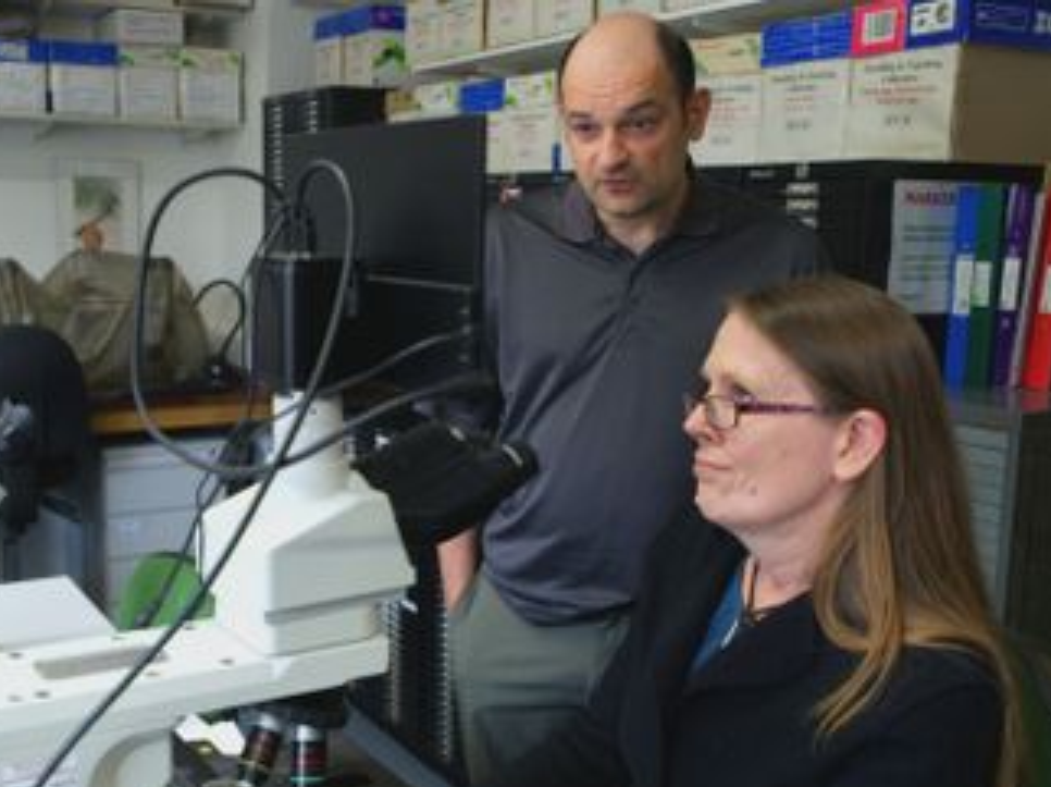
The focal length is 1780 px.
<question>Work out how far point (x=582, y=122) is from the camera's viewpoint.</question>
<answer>That's 1.97 meters.</answer>
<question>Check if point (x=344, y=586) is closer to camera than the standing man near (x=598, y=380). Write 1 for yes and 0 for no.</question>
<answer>1</answer>
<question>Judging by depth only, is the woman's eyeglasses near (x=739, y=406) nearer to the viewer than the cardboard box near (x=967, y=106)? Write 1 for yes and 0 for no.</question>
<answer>1</answer>
